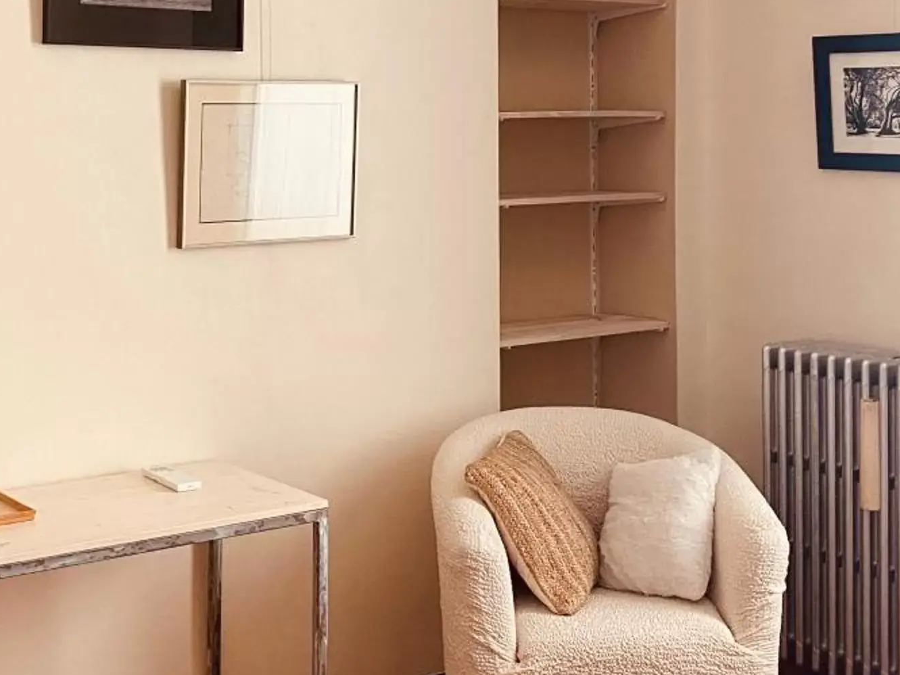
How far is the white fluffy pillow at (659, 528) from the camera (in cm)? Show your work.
Edge pixels: (684, 454), (684, 601)
Physical size ≈ 35.1 cm
Size in pixels = 601 - 454 = 147 px
Focal length ≈ 1540 px
Depth = focal length * physical size / size in pixels = 1540 * 35.1 / 147 = 367.7 cm
